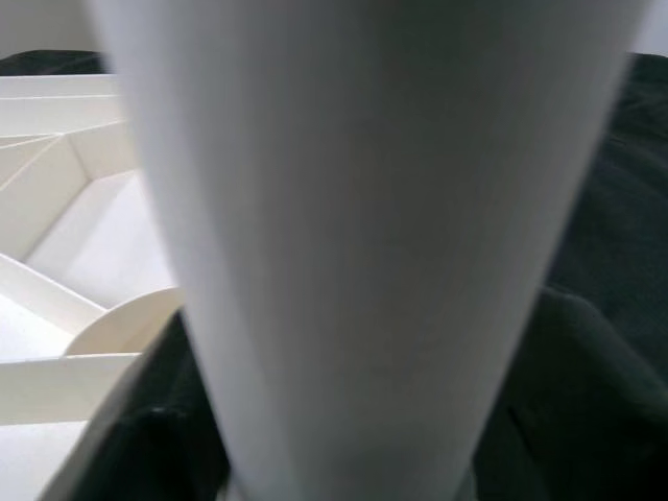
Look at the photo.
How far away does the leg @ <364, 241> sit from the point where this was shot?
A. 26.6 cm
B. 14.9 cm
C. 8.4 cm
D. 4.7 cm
D.
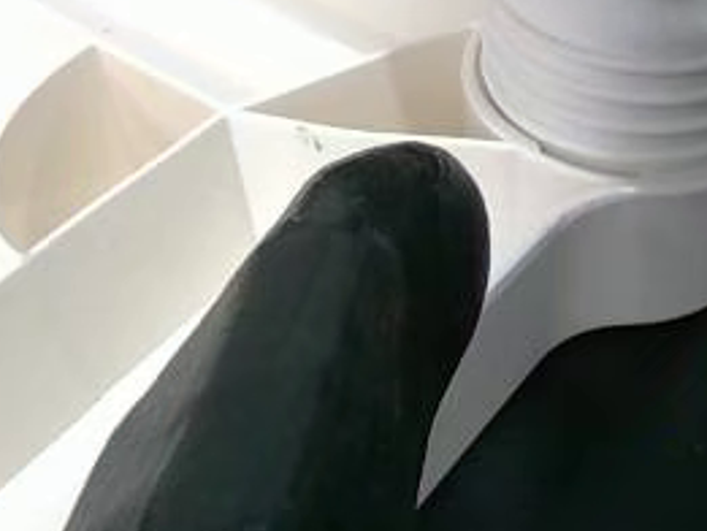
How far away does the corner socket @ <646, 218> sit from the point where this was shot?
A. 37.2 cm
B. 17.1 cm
B.
